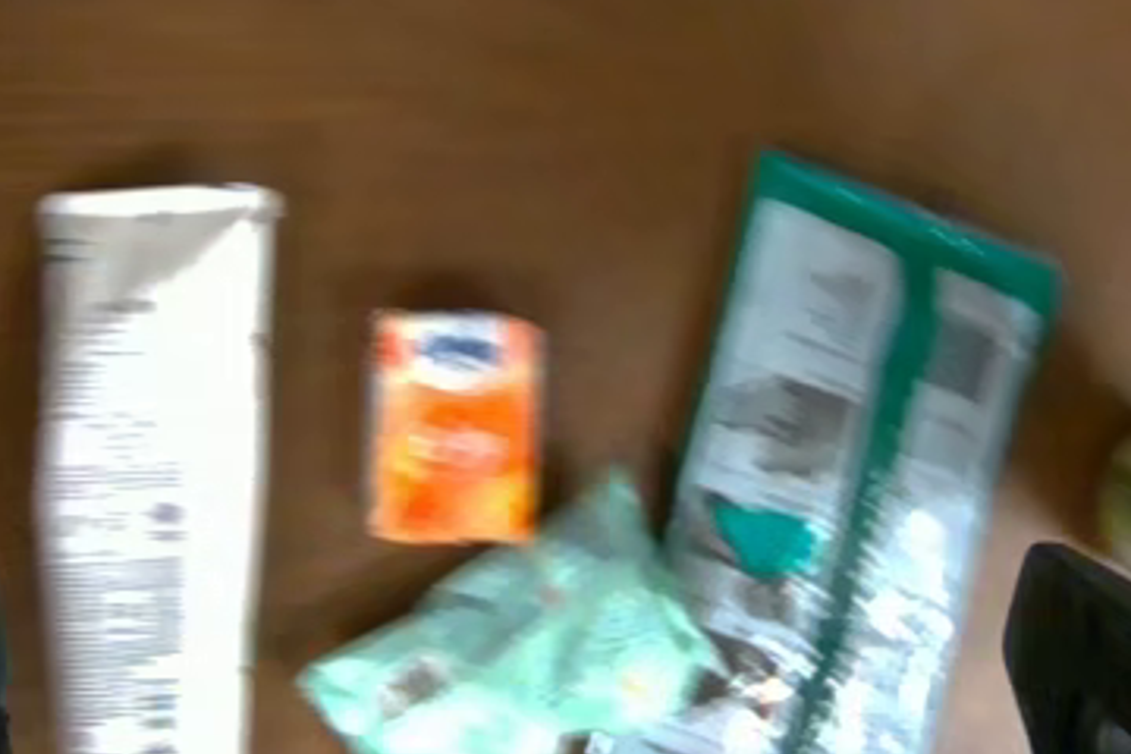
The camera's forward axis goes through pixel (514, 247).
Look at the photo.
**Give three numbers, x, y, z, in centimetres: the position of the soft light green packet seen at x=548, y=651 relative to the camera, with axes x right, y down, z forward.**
(1.2, 13.3, 33.5)

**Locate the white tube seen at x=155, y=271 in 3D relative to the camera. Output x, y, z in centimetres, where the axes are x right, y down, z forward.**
(-11.1, 0.8, 31.8)

